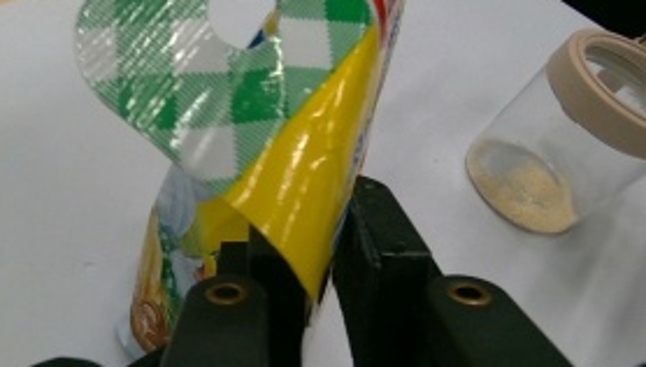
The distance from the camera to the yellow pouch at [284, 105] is eight centimetres.
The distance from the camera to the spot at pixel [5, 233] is twenty centimetres.
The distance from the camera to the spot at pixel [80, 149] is twenty-four centimetres.
